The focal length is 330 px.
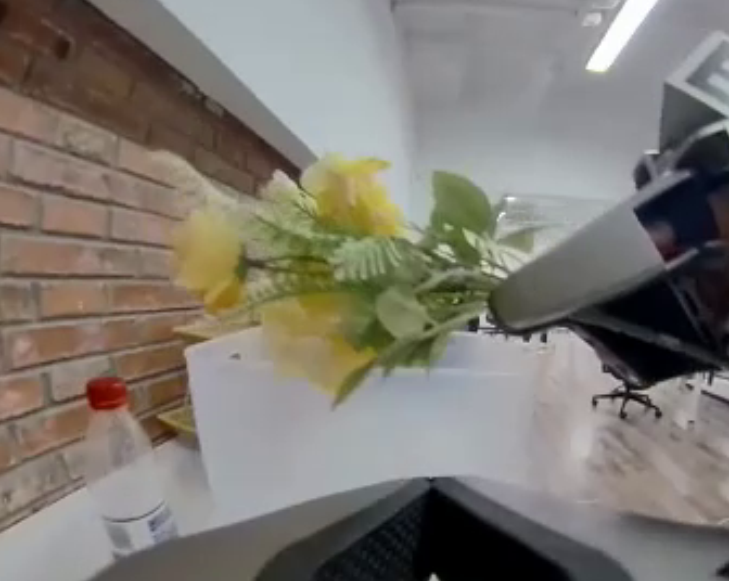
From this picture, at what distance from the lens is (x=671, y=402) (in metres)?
2.28

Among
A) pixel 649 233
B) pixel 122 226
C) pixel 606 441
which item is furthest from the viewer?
pixel 606 441

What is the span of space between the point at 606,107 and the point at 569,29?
127.2cm

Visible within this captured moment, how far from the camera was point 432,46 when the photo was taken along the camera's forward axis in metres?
2.28

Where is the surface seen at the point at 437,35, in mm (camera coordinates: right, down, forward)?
(484, -1965, 2132)

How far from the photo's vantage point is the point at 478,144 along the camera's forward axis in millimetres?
2977

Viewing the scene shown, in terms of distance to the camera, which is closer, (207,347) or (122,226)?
(207,347)

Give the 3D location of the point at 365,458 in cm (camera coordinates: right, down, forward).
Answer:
(-0.2, 15.3, 27.6)

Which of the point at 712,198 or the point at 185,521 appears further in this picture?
the point at 185,521

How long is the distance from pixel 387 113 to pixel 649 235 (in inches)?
77.84

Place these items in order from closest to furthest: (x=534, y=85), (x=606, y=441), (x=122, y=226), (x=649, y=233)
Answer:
(x=649, y=233) < (x=122, y=226) < (x=606, y=441) < (x=534, y=85)

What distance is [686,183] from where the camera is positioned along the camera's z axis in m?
0.09

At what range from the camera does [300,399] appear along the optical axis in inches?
10.84

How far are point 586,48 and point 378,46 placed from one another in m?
1.79

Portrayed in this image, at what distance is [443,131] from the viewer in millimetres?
3047

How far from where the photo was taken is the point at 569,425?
206.9 centimetres

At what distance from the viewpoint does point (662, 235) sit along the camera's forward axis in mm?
94

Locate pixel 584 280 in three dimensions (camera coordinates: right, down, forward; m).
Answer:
(0.084, -0.005, 0.108)

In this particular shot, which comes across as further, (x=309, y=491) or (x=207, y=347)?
(x=207, y=347)

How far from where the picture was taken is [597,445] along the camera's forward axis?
1726mm

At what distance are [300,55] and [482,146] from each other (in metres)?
2.73

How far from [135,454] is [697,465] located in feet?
8.82

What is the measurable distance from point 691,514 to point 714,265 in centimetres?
196.8
